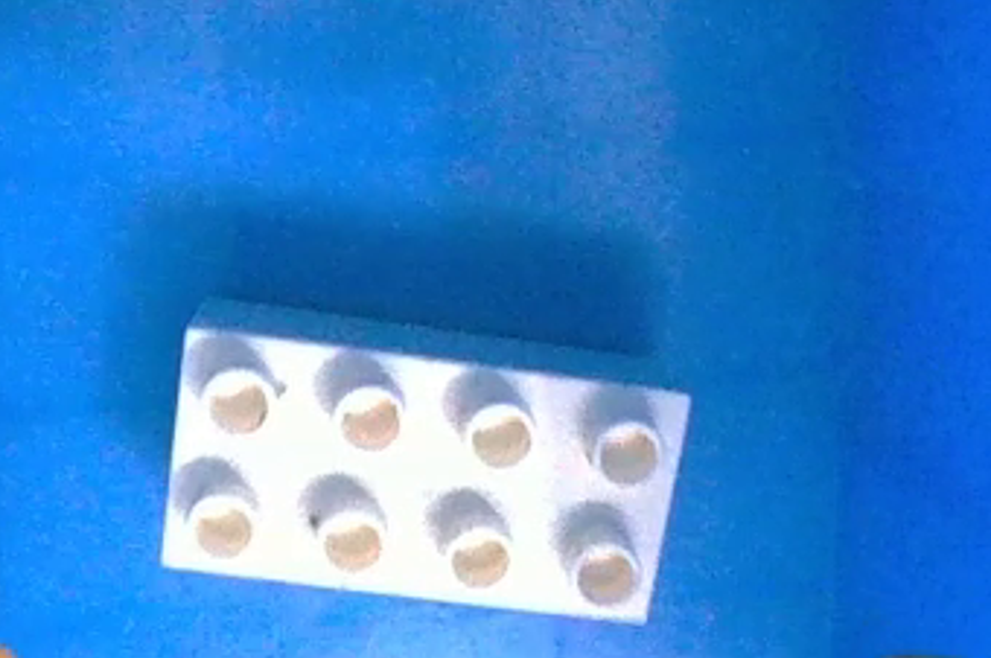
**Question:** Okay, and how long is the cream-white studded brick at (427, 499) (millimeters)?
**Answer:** 64 mm

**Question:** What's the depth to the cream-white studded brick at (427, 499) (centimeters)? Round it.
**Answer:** 14 cm

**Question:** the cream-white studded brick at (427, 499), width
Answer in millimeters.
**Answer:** 31 mm

